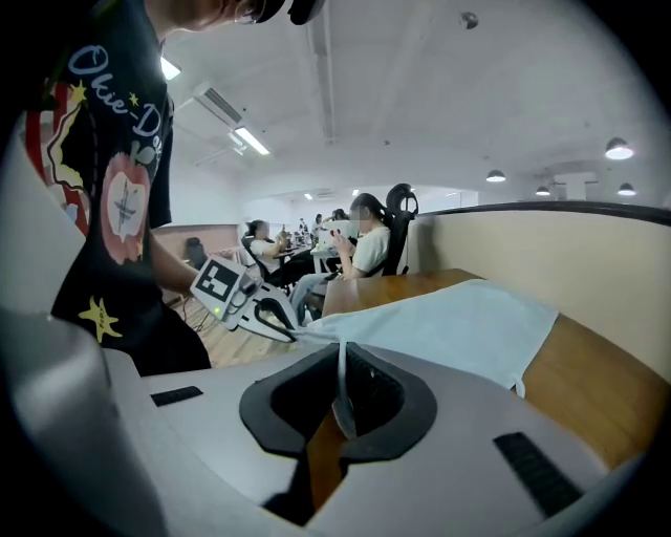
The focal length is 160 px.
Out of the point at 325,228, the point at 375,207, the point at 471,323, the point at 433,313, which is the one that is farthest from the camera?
the point at 325,228

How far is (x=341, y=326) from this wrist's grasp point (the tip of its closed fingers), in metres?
0.206

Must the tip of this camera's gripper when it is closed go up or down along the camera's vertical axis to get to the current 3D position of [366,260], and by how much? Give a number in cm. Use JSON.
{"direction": "up", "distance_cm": 8.5}

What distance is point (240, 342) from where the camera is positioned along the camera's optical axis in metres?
1.180

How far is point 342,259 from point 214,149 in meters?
3.866

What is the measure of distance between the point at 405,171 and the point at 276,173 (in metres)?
3.301

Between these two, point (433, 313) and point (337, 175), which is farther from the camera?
point (337, 175)

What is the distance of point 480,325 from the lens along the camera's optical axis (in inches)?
8.97

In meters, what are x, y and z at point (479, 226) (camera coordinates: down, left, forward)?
(-0.157, -0.527, 0.484)

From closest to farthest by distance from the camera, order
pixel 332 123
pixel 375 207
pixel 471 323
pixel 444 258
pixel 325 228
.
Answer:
pixel 471 323, pixel 444 258, pixel 375 207, pixel 325 228, pixel 332 123

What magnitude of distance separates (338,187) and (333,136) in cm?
124.1

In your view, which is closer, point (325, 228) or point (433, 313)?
point (433, 313)

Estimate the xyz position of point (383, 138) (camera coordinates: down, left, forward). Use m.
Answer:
(-3.055, -0.979, 3.106)

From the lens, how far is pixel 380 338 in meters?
0.251

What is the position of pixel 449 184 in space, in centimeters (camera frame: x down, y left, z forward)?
(-218.8, -282.5, 342.5)

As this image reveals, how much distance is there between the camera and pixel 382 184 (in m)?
3.577

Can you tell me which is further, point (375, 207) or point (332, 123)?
point (332, 123)

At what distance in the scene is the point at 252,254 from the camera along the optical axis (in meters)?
1.592

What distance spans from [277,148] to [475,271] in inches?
183.44

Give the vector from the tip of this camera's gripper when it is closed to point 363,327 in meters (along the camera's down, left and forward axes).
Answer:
(0.066, -0.048, 0.189)

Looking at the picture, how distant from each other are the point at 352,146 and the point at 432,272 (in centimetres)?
396.0

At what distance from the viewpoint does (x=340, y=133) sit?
308.7 cm

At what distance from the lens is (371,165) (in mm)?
3429

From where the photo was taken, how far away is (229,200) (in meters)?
3.566

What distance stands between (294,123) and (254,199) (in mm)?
2312

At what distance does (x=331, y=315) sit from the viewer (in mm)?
355

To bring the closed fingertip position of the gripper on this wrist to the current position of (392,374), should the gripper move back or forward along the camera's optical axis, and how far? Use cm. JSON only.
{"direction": "back", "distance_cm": 3.8}
